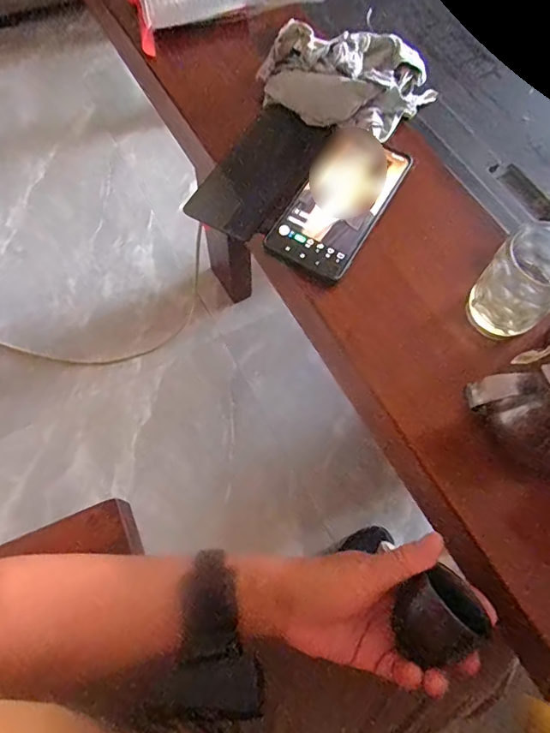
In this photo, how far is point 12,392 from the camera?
3.457 ft

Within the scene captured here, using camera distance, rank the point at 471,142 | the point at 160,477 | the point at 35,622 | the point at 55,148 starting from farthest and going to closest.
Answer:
the point at 55,148
the point at 160,477
the point at 471,142
the point at 35,622

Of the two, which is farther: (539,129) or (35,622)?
(539,129)

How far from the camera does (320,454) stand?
103.4cm

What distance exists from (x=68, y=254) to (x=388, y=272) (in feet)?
3.35

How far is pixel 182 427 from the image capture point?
106.0cm

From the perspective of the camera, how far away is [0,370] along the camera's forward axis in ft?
3.53

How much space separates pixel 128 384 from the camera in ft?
3.51

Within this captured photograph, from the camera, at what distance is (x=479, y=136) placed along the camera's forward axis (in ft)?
1.61

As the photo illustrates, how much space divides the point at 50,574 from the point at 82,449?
750 mm

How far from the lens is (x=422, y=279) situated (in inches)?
16.66

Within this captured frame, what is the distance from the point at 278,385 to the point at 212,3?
72.9 centimetres

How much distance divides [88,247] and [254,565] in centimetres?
108.3

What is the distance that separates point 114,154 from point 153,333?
566 mm

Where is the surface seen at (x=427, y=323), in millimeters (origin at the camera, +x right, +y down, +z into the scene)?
(132, -38, 413)

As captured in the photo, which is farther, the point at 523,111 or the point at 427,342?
the point at 523,111

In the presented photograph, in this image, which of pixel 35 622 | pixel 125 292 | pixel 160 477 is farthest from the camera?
pixel 125 292

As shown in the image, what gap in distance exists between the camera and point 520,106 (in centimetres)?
51.3

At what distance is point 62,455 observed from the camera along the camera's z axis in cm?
101.0

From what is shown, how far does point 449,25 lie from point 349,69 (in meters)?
0.22

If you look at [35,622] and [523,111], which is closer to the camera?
[35,622]

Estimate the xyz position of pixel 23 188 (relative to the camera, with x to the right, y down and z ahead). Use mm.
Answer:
(-665, -470, 1256)

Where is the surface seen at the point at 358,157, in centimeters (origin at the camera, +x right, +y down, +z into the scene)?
(7.7, -19.3, 44.1)
